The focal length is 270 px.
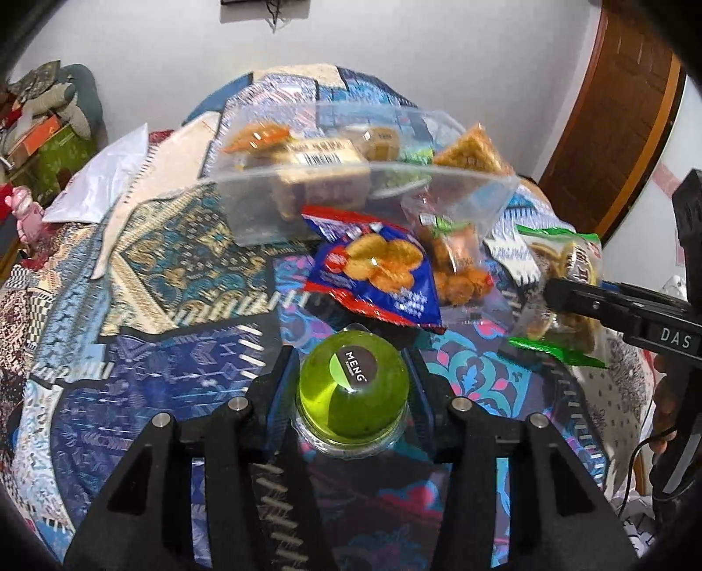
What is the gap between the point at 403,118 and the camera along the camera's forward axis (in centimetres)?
28.3

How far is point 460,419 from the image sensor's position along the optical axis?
68 mm

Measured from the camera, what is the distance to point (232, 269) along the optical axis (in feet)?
0.62

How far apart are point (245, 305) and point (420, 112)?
0.29 metres

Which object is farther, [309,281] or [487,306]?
[487,306]

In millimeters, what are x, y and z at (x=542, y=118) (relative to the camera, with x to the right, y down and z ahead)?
(1374, -1191, 1309)

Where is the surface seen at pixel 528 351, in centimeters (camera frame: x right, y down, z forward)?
(12.7, 4.8, 15.9)

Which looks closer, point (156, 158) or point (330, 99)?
point (156, 158)

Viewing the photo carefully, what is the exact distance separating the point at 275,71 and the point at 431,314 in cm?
58.1

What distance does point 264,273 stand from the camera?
0.19 meters

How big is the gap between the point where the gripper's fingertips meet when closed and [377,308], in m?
0.03

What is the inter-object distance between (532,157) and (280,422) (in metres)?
2.35

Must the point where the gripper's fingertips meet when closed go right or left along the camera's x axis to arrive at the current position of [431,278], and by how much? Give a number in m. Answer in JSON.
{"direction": "right", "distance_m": 0.045}

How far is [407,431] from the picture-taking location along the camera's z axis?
125mm

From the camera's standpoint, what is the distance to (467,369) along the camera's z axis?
15.0cm

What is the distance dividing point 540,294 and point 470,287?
5.1 cm

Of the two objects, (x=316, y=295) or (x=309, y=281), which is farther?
(x=316, y=295)

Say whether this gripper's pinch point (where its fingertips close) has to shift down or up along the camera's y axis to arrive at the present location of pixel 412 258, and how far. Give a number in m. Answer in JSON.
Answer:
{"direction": "up", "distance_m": 0.049}

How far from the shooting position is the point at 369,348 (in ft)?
0.31

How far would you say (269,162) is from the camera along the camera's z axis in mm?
183

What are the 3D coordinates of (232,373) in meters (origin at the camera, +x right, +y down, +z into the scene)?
(-0.068, 0.050, 0.136)

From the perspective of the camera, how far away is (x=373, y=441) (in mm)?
95

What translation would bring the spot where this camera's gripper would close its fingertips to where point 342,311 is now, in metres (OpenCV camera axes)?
(-0.006, -0.017, 0.042)

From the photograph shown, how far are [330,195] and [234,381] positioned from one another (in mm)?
139

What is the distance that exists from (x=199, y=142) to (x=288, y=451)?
406mm

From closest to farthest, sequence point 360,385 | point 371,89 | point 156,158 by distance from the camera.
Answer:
point 360,385
point 156,158
point 371,89

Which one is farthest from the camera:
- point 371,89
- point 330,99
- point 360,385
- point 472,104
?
point 472,104
